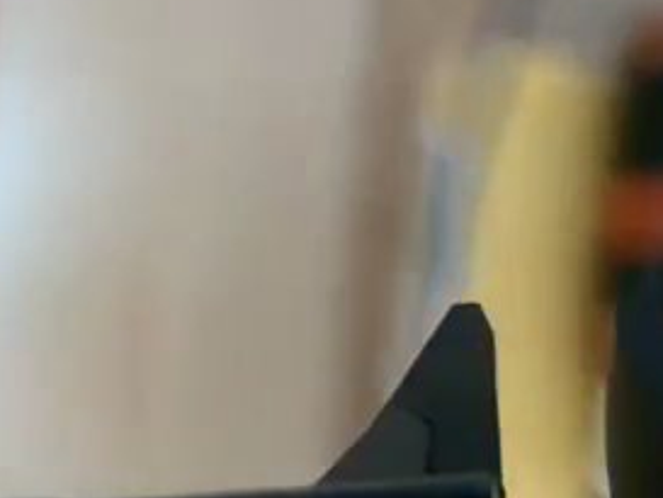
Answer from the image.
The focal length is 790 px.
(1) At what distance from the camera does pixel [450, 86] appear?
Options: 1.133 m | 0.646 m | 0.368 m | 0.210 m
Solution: 0.210 m
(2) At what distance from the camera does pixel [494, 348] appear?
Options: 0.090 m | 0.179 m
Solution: 0.090 m
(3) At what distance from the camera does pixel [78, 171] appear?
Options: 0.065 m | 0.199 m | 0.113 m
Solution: 0.199 m
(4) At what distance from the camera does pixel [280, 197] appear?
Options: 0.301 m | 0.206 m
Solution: 0.206 m
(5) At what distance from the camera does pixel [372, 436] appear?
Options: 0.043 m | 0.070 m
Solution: 0.070 m
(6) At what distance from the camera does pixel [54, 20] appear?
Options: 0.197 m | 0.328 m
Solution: 0.197 m
